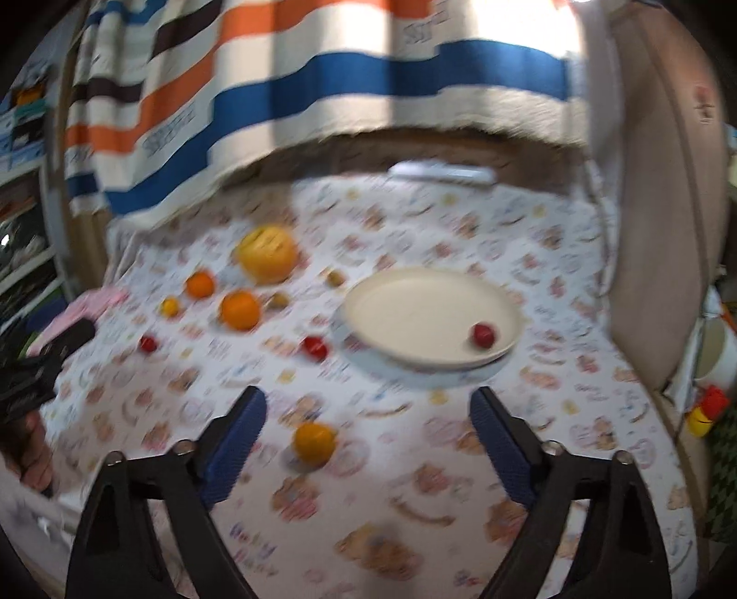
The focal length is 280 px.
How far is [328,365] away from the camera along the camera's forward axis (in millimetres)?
254

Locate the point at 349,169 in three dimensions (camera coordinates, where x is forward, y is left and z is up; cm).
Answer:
(44.0, 3.4, 24.2)

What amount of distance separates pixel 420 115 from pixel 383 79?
0.081 m

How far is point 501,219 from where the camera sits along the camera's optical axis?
34.1 cm

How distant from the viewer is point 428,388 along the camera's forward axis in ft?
0.743

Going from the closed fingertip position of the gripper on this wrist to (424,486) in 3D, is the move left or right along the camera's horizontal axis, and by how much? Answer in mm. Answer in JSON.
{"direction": "right", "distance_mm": 34}

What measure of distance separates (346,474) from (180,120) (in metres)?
0.525

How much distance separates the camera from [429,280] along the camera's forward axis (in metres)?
0.369

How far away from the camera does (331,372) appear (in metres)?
0.247

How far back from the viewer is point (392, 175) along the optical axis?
34.5 cm

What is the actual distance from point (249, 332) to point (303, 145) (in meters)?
0.277

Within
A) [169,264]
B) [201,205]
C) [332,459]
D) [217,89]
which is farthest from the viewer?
[169,264]

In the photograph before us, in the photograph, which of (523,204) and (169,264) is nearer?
(523,204)

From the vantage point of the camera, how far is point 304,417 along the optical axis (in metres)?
0.203

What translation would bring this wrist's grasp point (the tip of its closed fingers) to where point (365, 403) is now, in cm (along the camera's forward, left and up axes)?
(8.6, 0.4, -3.6)

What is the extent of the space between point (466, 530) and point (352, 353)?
7.35 inches

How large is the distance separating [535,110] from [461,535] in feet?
1.251

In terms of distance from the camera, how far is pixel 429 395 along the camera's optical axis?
0.219 metres

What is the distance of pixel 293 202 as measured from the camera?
1.285 ft

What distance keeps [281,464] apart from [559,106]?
1.422 ft

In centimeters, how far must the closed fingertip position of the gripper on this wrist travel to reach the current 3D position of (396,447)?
7.8

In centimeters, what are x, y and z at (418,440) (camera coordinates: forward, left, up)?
(18.2, -3.5, -9.1)

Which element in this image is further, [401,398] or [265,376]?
[265,376]

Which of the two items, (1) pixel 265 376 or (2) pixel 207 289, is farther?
(2) pixel 207 289

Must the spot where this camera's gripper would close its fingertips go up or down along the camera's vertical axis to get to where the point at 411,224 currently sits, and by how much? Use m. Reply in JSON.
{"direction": "up", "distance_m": 0.155}

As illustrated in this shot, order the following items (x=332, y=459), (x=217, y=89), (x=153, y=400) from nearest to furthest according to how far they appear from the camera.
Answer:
(x=332, y=459) → (x=153, y=400) → (x=217, y=89)

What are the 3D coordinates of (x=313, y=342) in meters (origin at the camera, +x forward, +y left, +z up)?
(0.255, 0.051, -0.029)
